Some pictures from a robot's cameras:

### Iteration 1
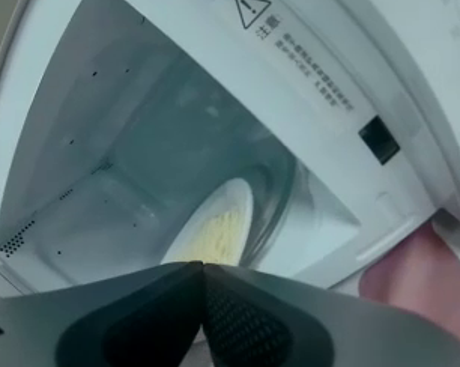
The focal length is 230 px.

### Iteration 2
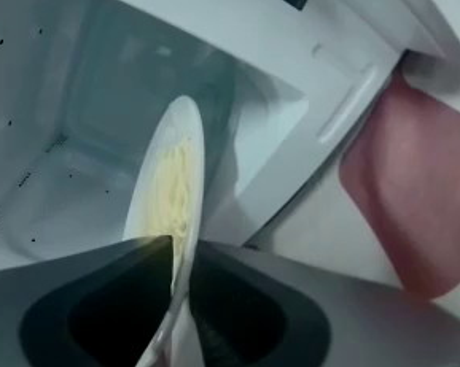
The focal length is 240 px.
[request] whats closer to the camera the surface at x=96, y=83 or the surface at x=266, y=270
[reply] surface at x=266, y=270
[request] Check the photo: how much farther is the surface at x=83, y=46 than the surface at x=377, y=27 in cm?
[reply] 18.0
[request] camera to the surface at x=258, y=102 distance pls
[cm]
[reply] 12.3
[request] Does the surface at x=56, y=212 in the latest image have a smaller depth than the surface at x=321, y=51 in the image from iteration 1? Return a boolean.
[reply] false
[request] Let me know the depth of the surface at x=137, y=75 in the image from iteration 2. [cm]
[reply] 30.3
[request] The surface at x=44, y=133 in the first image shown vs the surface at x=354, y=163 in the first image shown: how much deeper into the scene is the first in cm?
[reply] 2.9
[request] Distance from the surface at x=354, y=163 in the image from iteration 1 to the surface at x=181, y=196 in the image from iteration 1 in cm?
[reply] 35.6
